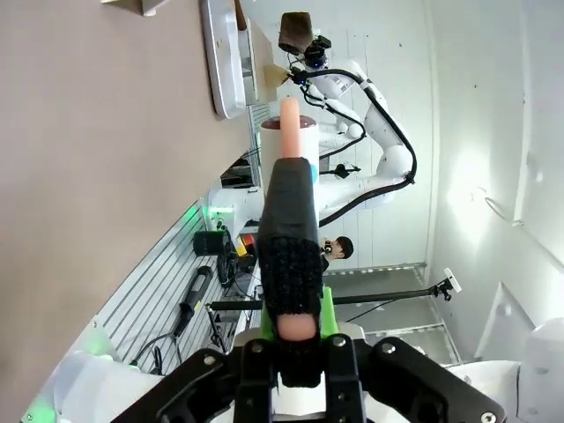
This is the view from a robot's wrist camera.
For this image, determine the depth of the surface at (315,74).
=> The surface at (315,74) sits about 1.05 m away.
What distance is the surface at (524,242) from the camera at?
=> 2.04 m from the camera.
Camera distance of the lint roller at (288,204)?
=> Roughly 0.11 m from the viewpoint.
